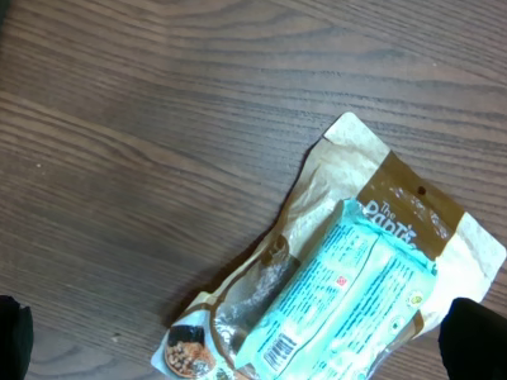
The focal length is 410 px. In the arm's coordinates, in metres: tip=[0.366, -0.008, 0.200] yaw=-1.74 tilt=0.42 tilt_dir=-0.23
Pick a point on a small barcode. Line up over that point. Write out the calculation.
Small barcode: at (284, 346)
Spot straight below the gripper: (212, 211)
Gap right in the picture: about 0.046 m
Gap up in the picture: about -0.077 m
Picture right, in the arm's axes = (cos(yaw), sin(yaw)) = (cos(-1.74), sin(-1.74)) = (-0.168, -0.986)
Picture up, in the arm's axes = (-sin(yaw), cos(yaw)) = (0.986, -0.168)
Move = gap right * picture right + gap up * picture up = 0.046 * (-0.168, -0.986) + (-0.077) * (0.986, -0.168) = (-0.084, -0.032) m
New position = tip + move = (0.366, -0.008) + (-0.084, -0.032) = (0.282, -0.040) m
Length of the move = sqrt((-0.084)^2 + (-0.032)^2) = 0.090 m
Already lined up (within 0.02 m)? 0.090 >= 0.02, so no
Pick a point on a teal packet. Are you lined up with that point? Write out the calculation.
Teal packet: at (349, 302)
Spot straight below the gripper: (212, 211)
Gap right in the picture: about 0.084 m
Gap up in the picture: about -0.048 m
Picture right, in the arm's axes = (cos(yaw), sin(yaw)) = (cos(-1.74), sin(-1.74)) = (-0.168, -0.986)
Picture up, in the arm's axes = (-sin(yaw), cos(yaw)) = (0.986, -0.168)
Move = gap right * picture right + gap up * picture up = 0.084 * (-0.168, -0.986) + (-0.048) * (0.986, -0.168) = (-0.061, -0.075) m
New position = tip + move = (0.366, -0.008) + (-0.061, -0.075) = (0.305, -0.083) m
Length of the move = sqrt((-0.061)^2 + (-0.075)^2) = 0.097 m
Lined up (within 0.02 m)? 0.097 >= 0.02, so no
